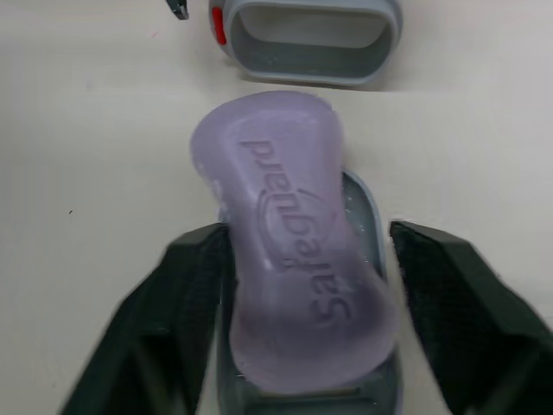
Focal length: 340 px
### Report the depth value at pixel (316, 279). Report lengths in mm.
Roughly 82mm

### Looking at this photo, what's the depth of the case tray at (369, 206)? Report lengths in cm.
Roughly 11.2cm

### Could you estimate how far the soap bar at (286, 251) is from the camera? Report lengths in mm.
Roughly 85mm

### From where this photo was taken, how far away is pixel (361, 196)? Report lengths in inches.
Roughly 4.5in

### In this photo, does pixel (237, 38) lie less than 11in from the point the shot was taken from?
Yes

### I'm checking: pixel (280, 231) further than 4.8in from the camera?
No

